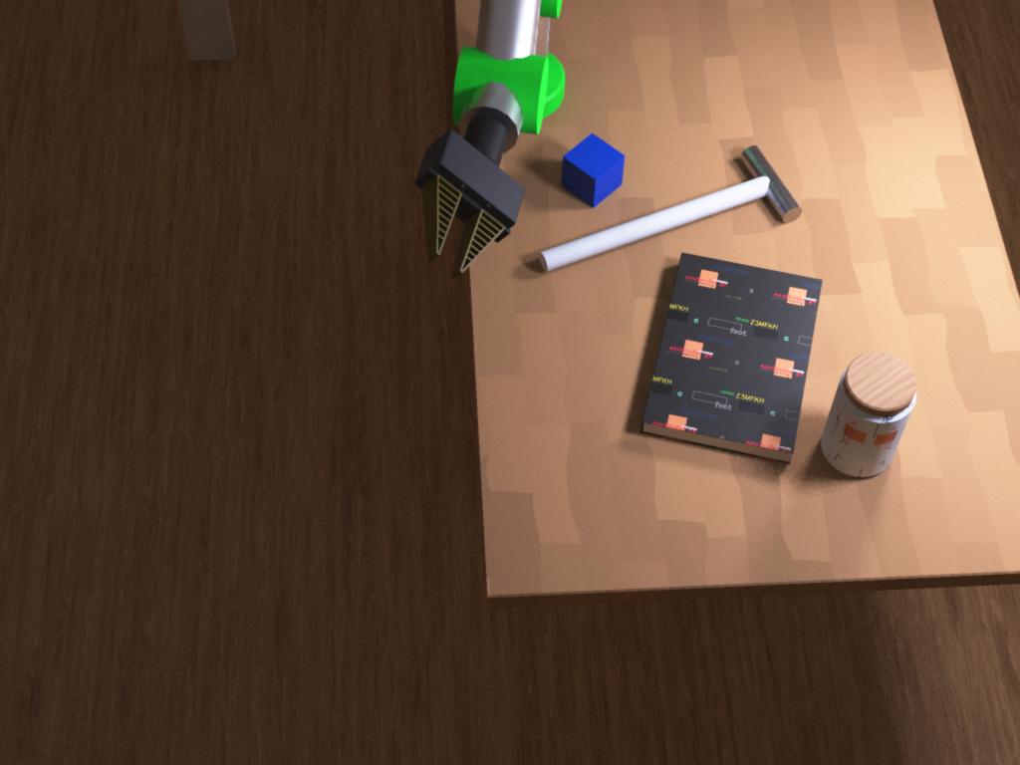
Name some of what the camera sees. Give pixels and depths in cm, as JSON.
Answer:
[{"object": "jar", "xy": [869, 414], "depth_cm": 168.1}, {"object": "hammer", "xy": [684, 213], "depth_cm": 195.8}]

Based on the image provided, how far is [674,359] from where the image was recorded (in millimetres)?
1838

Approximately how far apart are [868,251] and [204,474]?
1.230 meters

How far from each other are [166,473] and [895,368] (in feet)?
4.591

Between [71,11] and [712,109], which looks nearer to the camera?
[712,109]

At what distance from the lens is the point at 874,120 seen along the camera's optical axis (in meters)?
2.080

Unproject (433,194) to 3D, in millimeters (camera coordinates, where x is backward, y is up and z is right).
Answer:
(-1600, 187, -76)

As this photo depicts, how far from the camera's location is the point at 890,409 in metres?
1.668

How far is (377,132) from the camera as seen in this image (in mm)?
3113

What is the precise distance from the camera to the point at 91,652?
2501 millimetres

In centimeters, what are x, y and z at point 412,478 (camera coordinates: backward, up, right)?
(-268.2, -16.0, -16.2)

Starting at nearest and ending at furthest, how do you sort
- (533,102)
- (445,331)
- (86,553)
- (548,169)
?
(533,102), (548,169), (86,553), (445,331)

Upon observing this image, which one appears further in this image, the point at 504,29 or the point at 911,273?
the point at 911,273

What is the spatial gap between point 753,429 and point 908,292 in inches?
11.64

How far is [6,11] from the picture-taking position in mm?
3287

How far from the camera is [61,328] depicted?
9.336 feet

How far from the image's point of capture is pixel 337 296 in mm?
2892

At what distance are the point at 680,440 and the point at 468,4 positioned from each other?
2.426 feet
